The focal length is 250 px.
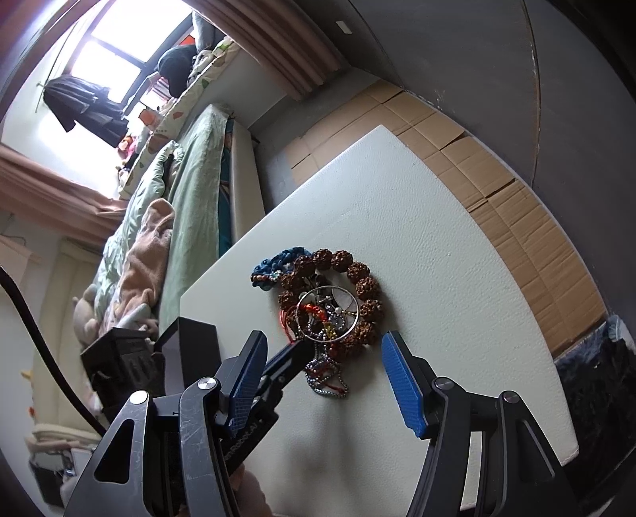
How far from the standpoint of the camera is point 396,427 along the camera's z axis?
5.85 inches

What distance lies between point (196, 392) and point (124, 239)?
3.853 feet

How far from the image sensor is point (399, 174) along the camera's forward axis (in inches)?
8.35

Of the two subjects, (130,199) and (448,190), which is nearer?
(448,190)

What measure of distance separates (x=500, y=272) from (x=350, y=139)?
100.7 centimetres

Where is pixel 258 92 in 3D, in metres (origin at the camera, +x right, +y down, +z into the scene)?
(-0.420, -1.211, 1.274)

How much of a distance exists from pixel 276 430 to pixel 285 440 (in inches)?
0.60

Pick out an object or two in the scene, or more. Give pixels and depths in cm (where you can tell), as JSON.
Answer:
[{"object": "floor", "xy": [517, 199], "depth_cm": 49.3}, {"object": "brown bracelet", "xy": [366, 286]}, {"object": "thin silver hoop", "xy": [328, 312]}, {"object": "dark block", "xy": [195, 338], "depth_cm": 27.5}]

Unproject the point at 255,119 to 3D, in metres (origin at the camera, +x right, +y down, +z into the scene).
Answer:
(-0.468, -1.086, 1.440)

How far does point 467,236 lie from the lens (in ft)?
0.521

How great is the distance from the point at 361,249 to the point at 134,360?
0.676 ft

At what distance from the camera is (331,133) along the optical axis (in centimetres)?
105.2

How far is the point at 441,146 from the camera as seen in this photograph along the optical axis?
0.682 meters

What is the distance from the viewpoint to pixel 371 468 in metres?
0.145

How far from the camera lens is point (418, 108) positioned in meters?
0.788

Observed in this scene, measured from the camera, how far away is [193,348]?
265mm

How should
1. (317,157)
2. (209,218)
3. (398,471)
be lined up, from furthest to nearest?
(317,157) → (209,218) → (398,471)

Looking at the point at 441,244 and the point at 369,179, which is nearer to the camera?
the point at 441,244
